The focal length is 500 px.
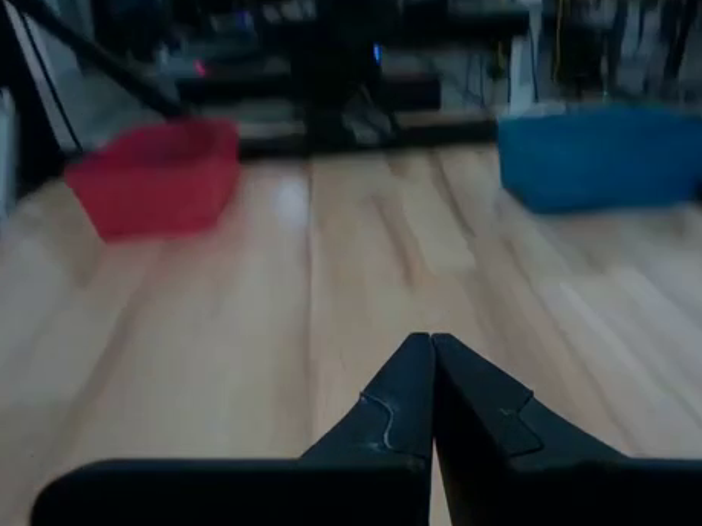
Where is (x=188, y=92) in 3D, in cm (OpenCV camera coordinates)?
(-29.7, -31.4, 93.6)

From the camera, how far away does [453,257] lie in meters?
0.411

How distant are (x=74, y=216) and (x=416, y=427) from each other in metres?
0.582

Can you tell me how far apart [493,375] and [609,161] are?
433 millimetres

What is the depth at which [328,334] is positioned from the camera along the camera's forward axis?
33.6 centimetres

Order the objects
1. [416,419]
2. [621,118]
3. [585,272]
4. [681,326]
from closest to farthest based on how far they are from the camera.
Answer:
[416,419]
[681,326]
[585,272]
[621,118]

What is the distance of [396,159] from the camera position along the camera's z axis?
642mm

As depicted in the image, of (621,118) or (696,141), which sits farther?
(621,118)

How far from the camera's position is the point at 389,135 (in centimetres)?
66.4

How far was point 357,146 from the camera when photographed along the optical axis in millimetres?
665

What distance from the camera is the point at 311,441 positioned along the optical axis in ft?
0.850

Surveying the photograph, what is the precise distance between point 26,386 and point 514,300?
0.325m

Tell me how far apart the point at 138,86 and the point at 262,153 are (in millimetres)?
163

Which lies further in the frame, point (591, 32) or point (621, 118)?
point (591, 32)

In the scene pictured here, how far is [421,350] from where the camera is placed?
3.67 inches

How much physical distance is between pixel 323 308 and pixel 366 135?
36.3 cm

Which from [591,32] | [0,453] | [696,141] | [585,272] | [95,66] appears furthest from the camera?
[591,32]

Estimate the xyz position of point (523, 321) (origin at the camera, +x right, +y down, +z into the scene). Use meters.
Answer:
(0.118, 0.040, 0.330)

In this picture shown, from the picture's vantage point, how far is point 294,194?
1.837 ft

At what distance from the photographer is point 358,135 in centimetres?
66.1

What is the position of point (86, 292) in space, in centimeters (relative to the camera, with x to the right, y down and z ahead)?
(-21.1, 2.4, 40.8)

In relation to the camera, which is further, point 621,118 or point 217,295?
point 621,118

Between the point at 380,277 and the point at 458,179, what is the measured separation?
223 mm
